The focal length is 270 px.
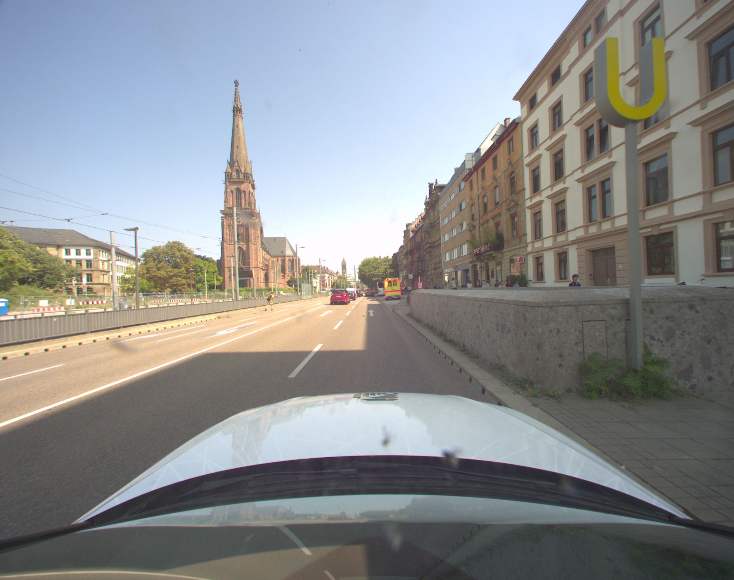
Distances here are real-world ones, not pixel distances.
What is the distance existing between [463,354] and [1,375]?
9.85 m

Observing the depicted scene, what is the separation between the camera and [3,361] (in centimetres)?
769

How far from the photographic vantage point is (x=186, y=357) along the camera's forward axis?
6602 mm

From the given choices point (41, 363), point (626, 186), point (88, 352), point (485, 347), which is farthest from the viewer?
point (88, 352)

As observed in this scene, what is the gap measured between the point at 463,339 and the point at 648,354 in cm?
323

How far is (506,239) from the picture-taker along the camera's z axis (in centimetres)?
2608

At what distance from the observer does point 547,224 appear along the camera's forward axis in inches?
801

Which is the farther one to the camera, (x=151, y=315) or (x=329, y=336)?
(x=151, y=315)

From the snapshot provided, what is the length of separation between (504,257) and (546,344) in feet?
84.6

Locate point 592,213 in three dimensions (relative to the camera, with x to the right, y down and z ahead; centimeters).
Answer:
(1320, -445, 1648)

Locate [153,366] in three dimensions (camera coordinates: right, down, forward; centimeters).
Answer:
(-466, 165, 584)

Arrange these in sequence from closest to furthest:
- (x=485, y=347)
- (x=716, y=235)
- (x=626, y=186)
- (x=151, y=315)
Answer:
1. (x=626, y=186)
2. (x=485, y=347)
3. (x=716, y=235)
4. (x=151, y=315)

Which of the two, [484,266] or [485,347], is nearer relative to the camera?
[485,347]

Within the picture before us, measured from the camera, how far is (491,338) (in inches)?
193

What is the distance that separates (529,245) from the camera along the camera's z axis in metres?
22.7

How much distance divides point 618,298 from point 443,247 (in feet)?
151

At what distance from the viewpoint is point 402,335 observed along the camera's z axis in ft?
29.8

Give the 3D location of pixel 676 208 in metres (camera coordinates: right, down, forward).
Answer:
(13.13, -3.41, 11.83)

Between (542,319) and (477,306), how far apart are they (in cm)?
189

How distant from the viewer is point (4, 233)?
157ft

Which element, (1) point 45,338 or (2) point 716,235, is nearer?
(1) point 45,338

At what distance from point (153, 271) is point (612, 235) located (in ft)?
329

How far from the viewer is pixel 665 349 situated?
3675 mm
